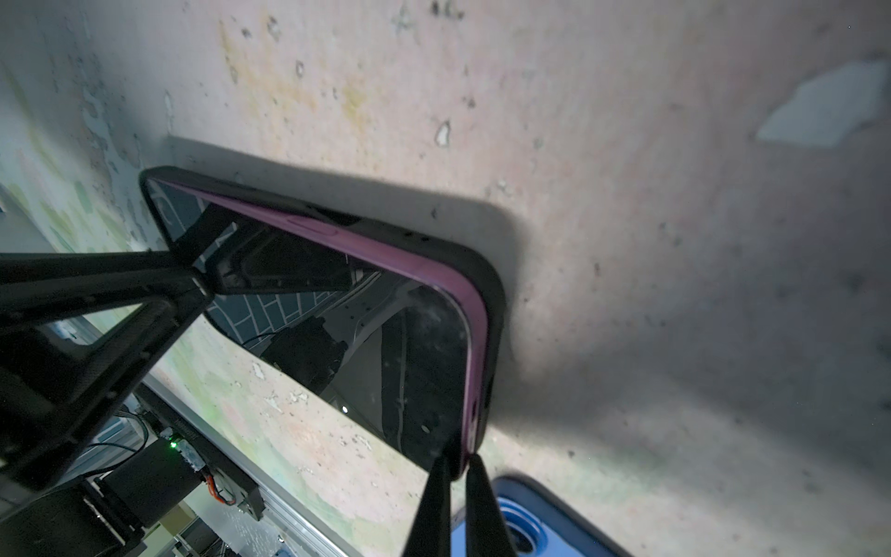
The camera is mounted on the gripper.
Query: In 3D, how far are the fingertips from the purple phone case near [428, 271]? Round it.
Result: 6 centimetres
